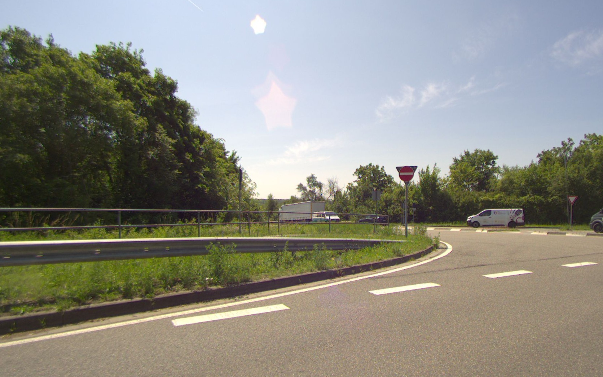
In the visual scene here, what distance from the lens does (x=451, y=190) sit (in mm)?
44512

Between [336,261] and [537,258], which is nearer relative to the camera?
[336,261]

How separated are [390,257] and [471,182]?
51.2 metres

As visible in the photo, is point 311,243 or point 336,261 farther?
point 311,243

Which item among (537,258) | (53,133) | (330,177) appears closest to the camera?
(537,258)

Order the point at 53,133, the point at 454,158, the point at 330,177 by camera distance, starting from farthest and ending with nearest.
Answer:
the point at 330,177 > the point at 454,158 > the point at 53,133

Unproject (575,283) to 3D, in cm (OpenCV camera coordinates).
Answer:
(511, 170, 630)

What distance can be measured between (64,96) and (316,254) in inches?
653

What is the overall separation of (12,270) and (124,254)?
2087mm

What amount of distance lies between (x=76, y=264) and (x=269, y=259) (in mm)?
3316

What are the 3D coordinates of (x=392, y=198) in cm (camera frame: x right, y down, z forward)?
(1285, 138, 4948)

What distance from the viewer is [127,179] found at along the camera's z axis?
24423mm

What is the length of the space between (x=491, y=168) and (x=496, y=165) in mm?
1581

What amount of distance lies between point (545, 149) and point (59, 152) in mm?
55543

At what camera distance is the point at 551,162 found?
4289cm

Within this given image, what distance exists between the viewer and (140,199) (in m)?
22.6

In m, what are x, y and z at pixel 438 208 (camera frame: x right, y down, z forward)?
(17.59, 2.45, 44.54)

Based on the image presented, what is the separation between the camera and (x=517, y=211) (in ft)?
110

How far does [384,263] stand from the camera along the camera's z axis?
8357 millimetres

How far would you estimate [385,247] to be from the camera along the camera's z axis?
31.8ft

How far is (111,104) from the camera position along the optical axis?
19593mm

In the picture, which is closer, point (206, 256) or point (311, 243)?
point (206, 256)

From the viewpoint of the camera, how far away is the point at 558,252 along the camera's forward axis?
10187mm
